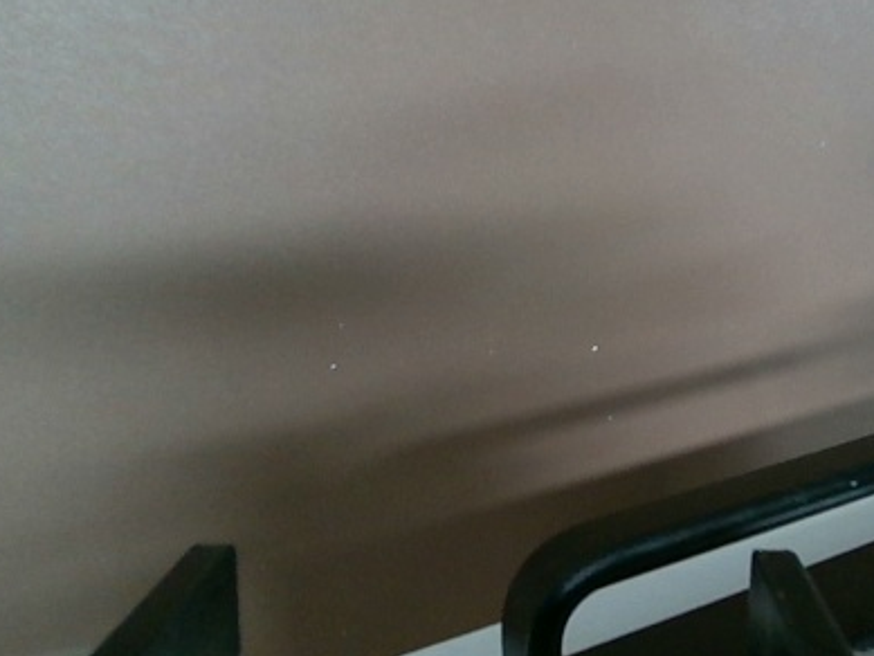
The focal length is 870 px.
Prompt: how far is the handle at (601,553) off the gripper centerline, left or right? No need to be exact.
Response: right by 2 centimetres

